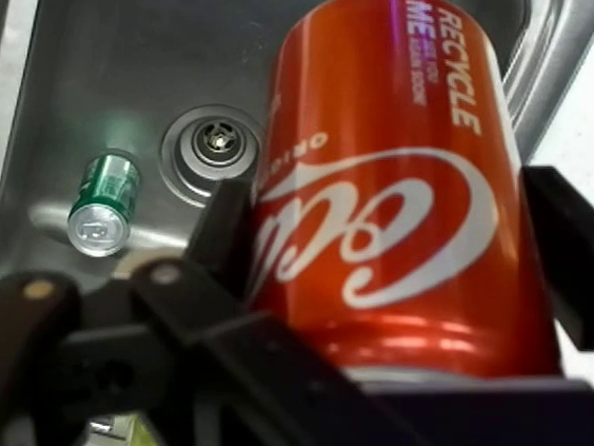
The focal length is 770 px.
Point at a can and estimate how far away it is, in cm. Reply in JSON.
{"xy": [374, 179], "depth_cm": 13.7}
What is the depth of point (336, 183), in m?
0.140
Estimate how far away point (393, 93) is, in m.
0.151
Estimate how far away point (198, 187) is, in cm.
79.8
